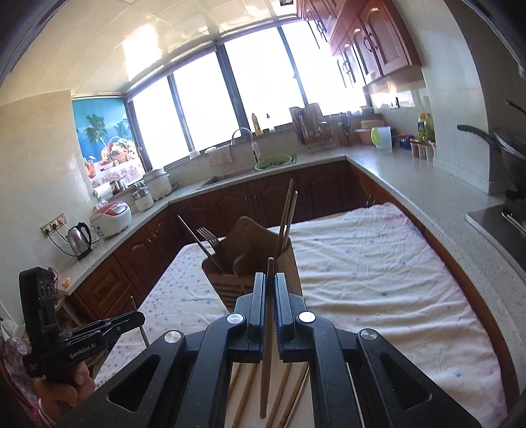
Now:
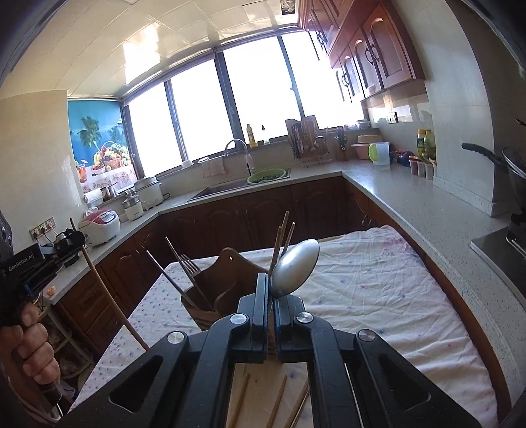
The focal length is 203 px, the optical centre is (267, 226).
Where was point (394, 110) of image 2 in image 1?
[396, 96]
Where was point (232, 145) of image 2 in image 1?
[238, 134]
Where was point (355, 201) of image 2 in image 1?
[359, 183]
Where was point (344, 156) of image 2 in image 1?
[348, 141]
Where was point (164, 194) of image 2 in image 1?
[173, 185]
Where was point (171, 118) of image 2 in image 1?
[176, 111]
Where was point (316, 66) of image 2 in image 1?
[317, 54]
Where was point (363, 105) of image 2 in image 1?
[365, 91]
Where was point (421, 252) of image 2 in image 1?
[420, 226]
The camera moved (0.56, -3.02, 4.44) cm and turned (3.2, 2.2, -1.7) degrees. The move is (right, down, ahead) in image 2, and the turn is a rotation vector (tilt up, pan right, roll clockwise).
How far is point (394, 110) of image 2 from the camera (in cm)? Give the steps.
In image 1: (396, 96)
Lens distortion: too large to triangulate
Depth by eye ≈ 110.8 cm
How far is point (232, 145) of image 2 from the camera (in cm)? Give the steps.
In image 1: (238, 134)
Lens distortion: too large to triangulate
Depth by eye ≈ 185.7 cm
